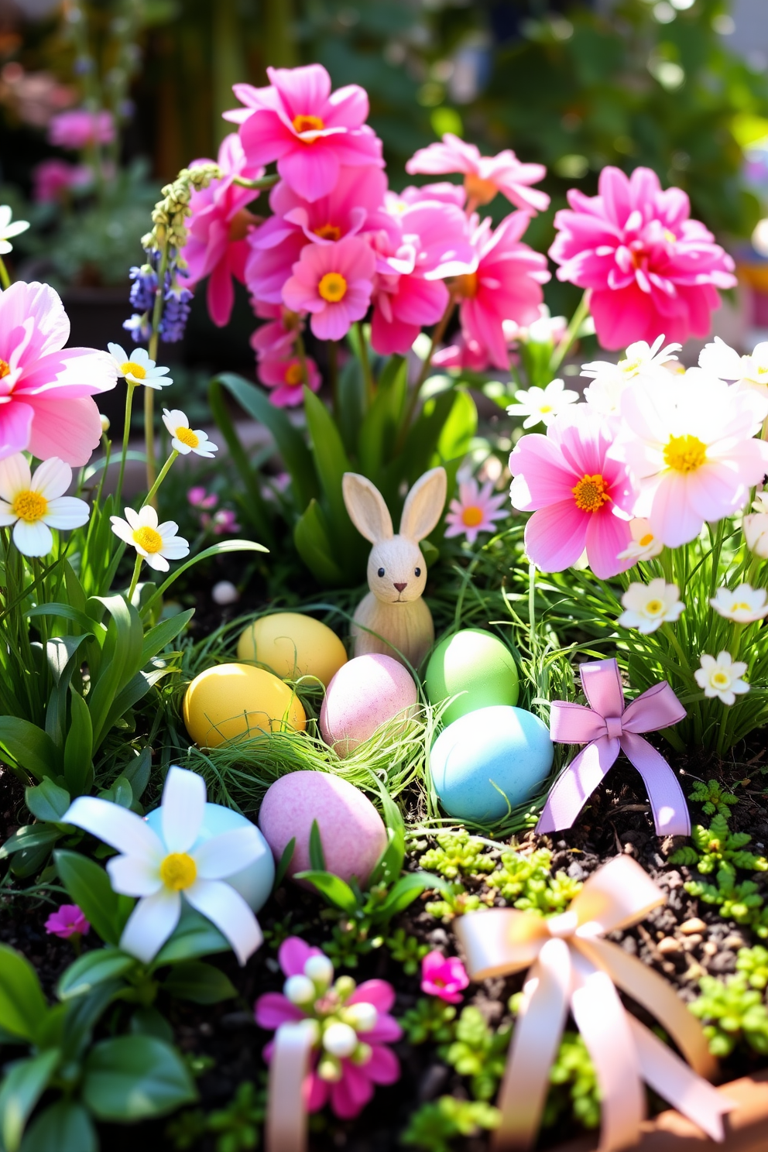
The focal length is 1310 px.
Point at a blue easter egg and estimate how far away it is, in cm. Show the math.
Position in the image: (248, 876)
Edge pixels: (156, 807), (271, 888)
Apparent size = √((271 − 156)² + (888 − 807)²) = 141 px
True size ≈ 5.7 cm
Distance = focal length × true size ÷ apparent size = 1310 × 5.7 ÷ 141 = 53.0 cm
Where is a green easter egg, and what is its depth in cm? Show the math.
Position in the image: (471, 673)
Edge pixels: (426, 684), (514, 663)
Apparent size = √((514 − 426)² + (684 − 663)²) = 90 px
True size ≈ 4.3 cm
Distance = focal length × true size ÷ apparent size = 1310 × 4.3 ÷ 90 = 62.6 cm
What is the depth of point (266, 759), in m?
0.61
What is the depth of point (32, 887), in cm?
53.8
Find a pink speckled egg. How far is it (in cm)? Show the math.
Position in the image: (333, 819)
Edge pixels: (266, 793), (382, 852)
Apparent size = √((382 − 266)² + (852 − 793)²) = 130 px
True size ≈ 5.4 cm
Distance = focal length × true size ÷ apparent size = 1310 × 5.4 ÷ 130 = 54.4 cm
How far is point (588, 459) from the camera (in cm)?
55.7
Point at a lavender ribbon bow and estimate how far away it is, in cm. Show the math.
Position in the image: (607, 745)
Edge pixels: (598, 660), (660, 835)
Apparent size = √((660 − 598)² + (835 − 660)²) = 186 px
True size ≈ 8.2 cm
Distance = focal length × true size ÷ apparent size = 1310 × 8.2 ÷ 186 = 57.8 cm
